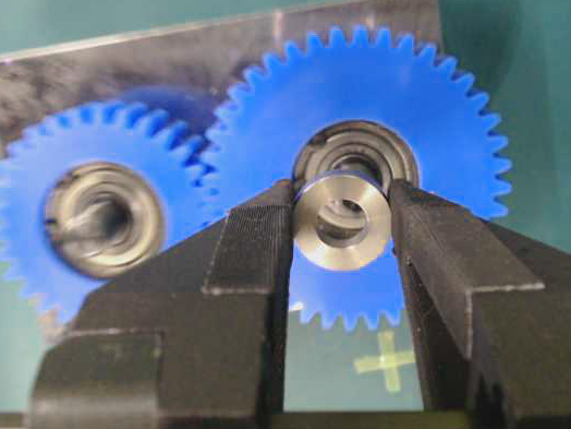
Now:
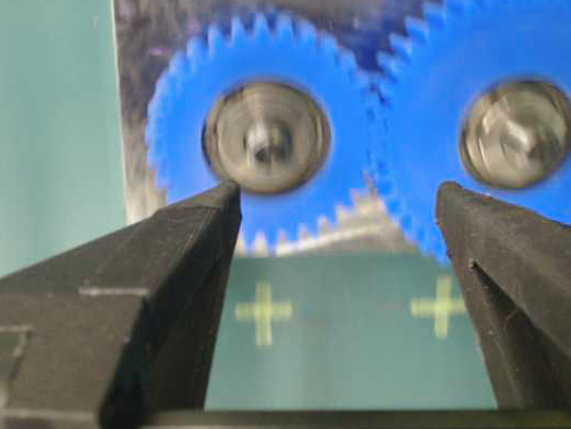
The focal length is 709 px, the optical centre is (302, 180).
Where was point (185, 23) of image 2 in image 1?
hidden
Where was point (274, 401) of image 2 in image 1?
out of view
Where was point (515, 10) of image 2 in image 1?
[315, 61]
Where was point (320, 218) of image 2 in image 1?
hidden
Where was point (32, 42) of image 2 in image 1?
out of view
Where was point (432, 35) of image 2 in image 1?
[238, 99]
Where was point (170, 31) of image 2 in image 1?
hidden
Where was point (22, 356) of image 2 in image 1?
on the gripper
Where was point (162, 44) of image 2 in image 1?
hidden
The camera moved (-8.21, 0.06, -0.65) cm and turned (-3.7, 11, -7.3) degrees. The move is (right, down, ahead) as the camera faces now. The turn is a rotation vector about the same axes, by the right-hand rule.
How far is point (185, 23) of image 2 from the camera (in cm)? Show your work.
Same point in image 1: hidden, so can't triangulate
Depth ~ 21.3 cm
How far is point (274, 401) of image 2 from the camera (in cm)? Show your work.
Same point in image 1: out of view, so can't triangulate
Depth ~ 29.0 cm
